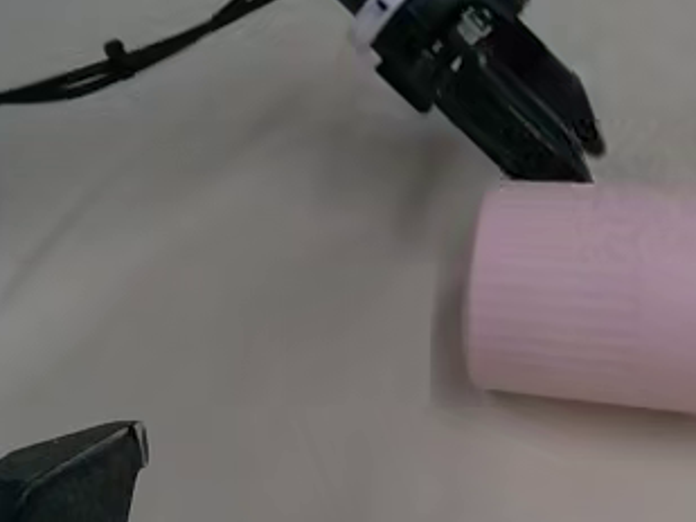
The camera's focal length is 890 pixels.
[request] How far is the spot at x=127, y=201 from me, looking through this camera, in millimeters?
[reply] That's 406mm.
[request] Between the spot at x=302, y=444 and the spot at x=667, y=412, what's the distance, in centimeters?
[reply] Roughly 12.5cm.
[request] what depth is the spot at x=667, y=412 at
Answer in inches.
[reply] That's 11.4in.
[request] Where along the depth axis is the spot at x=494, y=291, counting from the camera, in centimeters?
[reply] Close to 27.3cm.
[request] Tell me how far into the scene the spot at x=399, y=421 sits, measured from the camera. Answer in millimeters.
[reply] Depth: 305mm.
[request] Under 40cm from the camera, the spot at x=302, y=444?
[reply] Yep
